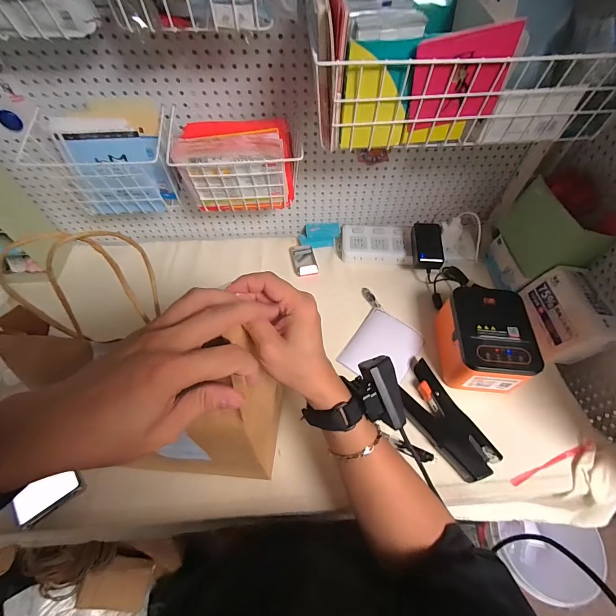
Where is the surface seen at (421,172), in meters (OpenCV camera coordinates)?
(0.207, -0.248, 0.595)

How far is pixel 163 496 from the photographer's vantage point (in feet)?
1.446

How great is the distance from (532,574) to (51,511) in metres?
1.529

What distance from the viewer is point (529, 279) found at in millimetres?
568

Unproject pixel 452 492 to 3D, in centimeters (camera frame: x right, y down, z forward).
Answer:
(19.5, 24.9, 43.9)

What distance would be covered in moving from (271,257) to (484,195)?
1.460ft

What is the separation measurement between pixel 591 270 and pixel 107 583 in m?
1.517

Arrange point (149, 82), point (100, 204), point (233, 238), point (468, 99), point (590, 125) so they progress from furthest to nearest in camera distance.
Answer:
point (233, 238) → point (100, 204) → point (149, 82) → point (590, 125) → point (468, 99)

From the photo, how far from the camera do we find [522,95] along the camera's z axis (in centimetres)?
36.3

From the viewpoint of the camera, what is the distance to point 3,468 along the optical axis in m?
0.178

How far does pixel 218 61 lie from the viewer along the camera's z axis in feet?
1.415

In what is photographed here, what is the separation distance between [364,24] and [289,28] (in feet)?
0.518

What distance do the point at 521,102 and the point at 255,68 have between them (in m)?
0.334

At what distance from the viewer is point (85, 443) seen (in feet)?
0.612

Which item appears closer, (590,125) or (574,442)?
(590,125)

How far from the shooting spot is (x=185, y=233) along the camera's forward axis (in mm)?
684

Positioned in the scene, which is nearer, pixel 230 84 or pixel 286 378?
pixel 286 378

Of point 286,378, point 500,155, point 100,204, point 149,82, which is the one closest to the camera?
point 286,378

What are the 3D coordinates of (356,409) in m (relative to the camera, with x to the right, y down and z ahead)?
(0.047, 0.099, 0.318)

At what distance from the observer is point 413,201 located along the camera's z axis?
652 millimetres

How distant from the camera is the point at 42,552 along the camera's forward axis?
2.088 feet

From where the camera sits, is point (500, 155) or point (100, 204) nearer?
point (100, 204)

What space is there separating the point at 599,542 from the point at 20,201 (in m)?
1.705
